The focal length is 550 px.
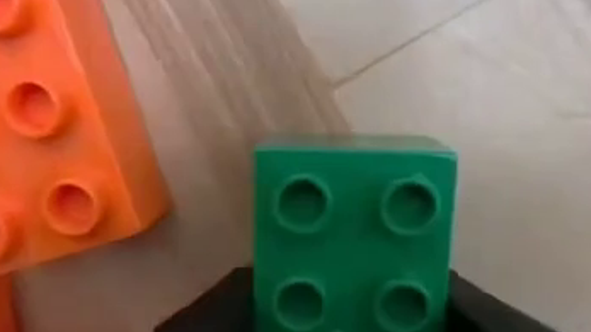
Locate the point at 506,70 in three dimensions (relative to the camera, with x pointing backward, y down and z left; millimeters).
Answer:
(-90, -15, -34)

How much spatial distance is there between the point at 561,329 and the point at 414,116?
4.8 cm

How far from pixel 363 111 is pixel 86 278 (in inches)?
2.26

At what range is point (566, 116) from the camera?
0.09 m

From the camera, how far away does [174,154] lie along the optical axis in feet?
0.31

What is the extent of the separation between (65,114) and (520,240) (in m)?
0.08

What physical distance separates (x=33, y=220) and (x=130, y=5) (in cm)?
3.7

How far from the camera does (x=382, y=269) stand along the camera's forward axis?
0.274 ft

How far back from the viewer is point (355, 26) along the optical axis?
0.294ft

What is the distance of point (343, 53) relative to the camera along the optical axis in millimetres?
90

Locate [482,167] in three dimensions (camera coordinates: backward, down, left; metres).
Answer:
(-0.093, 0.000, -0.032)

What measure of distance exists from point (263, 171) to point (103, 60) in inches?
1.25

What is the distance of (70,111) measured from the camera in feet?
0.27

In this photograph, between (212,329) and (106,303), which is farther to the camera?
(106,303)

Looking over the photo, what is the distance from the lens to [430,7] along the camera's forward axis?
0.291 ft

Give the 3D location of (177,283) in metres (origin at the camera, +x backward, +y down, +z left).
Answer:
(-0.099, 0.021, 0.021)

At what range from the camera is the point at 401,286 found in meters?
0.08

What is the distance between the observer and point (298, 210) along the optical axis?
0.08 metres

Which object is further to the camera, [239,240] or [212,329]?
[239,240]

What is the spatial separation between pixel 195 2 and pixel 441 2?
0.04 metres
